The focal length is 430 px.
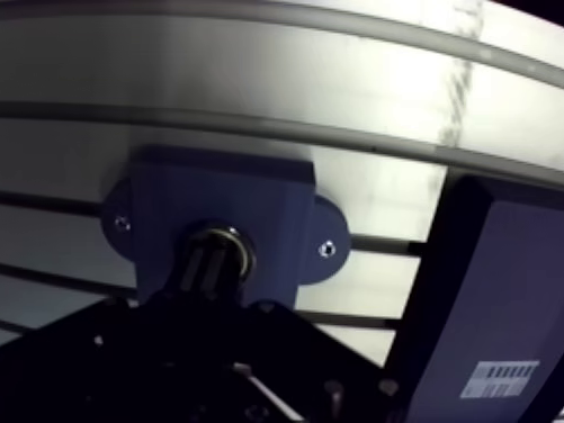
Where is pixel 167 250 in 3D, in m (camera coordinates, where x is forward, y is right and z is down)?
(0.183, -0.050, 0.017)

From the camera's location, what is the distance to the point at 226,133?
0.18m

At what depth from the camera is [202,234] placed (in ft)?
0.57

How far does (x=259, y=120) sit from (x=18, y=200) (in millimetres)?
141

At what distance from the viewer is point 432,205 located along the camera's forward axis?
19.6cm

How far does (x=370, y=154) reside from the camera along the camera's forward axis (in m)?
0.19

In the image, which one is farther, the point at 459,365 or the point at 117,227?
the point at 459,365

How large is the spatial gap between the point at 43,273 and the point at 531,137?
27.6 cm

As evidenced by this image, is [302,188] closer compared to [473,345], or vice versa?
[302,188]

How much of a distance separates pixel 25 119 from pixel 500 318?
276 millimetres

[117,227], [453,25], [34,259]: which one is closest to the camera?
[453,25]

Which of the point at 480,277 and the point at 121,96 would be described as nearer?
the point at 121,96

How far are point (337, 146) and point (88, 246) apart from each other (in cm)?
13.7

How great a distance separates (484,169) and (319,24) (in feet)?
0.34

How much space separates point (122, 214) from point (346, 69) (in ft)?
0.39

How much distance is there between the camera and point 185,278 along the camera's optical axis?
0.15 metres

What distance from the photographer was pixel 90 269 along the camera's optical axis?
0.22m

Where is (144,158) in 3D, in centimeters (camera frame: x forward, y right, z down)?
(17.1, -5.7, -2.2)

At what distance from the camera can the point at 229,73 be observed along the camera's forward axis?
0.563 feet

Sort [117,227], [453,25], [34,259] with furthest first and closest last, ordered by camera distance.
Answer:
[34,259] → [117,227] → [453,25]

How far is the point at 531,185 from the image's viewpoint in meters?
0.19

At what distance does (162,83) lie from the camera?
17.4 centimetres

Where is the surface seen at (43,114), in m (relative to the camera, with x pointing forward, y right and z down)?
(0.184, -0.117, -0.048)
